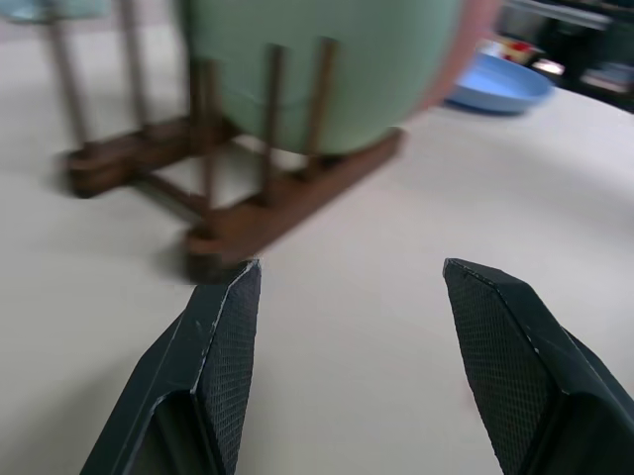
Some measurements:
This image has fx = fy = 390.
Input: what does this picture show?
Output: it's a gripper's view of a white table with a brown pegged rack holding what look like pale green and pink dishes, plus a blue dish in the back.
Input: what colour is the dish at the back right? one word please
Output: blue
Input: Compute the depth of the rack seen at (x=264, y=219) in camera coordinates. Report lengths in inches.
Output: 7.6 inches
Input: If you stretched a string from the point at (x=205, y=440) straight to the rack seen at (x=264, y=219), how long would it be in inches?
Output: 5.4 inches
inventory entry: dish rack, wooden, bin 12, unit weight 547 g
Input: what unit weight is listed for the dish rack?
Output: 547 g
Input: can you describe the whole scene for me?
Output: two dark gripper fingers reach in from the bottom of the view over a pale, whitish tabletop. behind them is a brown rack with upright pegs, holding something pale green and something pinkish. a blue dish sits further back on the right, and the background is blurry.
Input: Which is closer: the point at (x=118, y=180), the point at (x=412, y=21)?
Output: the point at (x=412, y=21)
Input: What's the distance to the point at (x=329, y=118) from the camera position in inches?
Output: 8.3 inches
